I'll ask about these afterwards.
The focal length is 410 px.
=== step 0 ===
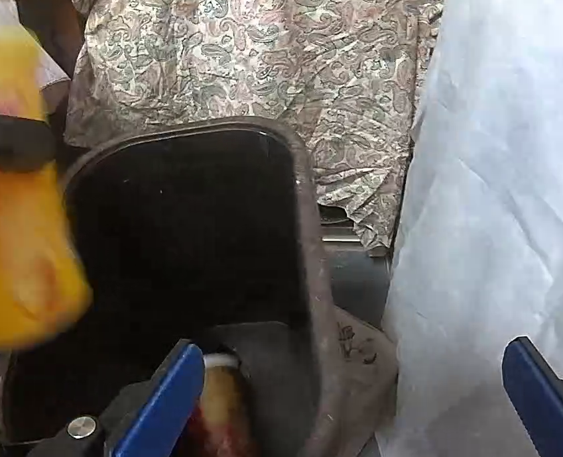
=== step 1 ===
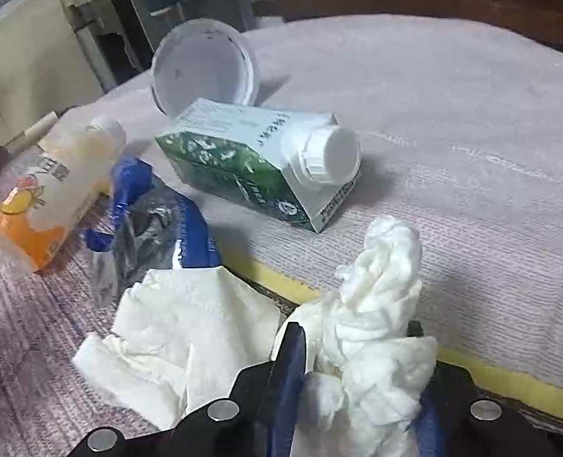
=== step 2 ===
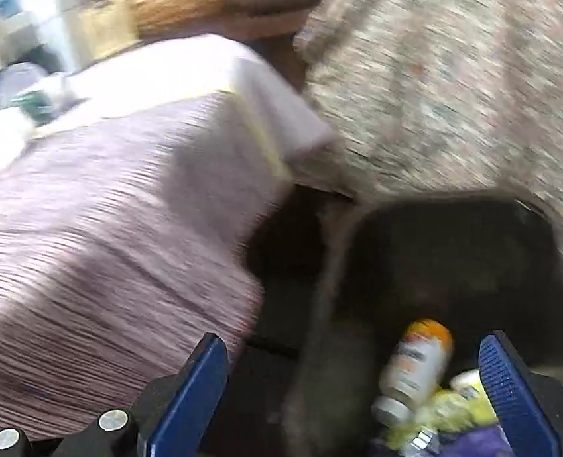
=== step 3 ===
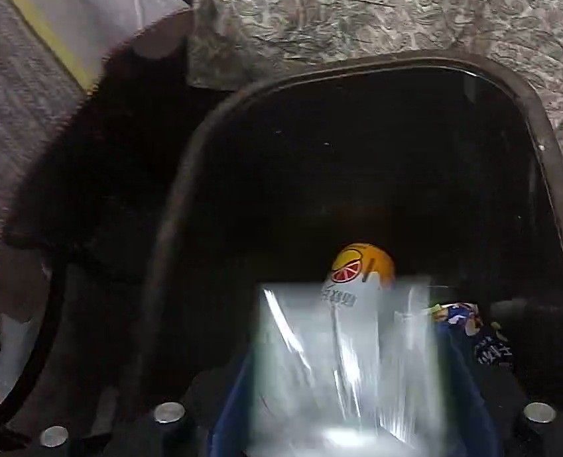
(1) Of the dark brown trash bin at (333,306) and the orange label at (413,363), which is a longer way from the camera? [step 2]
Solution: orange label
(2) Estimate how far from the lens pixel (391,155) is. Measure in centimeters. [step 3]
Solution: 29.3
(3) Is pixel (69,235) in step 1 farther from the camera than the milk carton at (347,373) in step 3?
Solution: yes
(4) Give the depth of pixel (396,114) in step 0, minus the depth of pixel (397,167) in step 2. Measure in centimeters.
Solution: -9.8
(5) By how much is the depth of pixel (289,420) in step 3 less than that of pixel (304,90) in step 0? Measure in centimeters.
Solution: 49.4
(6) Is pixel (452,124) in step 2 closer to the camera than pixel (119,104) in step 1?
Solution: no
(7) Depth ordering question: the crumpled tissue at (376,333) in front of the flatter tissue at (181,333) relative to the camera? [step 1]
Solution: yes
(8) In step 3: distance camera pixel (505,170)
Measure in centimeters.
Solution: 22.3
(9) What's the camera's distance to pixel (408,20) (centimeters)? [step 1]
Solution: 36.8
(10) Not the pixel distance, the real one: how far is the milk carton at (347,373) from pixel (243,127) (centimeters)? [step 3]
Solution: 21.5
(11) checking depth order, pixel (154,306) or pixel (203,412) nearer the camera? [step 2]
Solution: pixel (203,412)
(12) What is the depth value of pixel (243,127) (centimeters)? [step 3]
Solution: 27.4
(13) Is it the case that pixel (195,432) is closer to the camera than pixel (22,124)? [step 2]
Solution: yes
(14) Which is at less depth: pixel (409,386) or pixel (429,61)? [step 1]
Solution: pixel (409,386)
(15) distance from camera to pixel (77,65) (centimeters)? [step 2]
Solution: 101.6
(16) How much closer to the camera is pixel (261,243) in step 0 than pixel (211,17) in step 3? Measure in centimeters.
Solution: 12.7
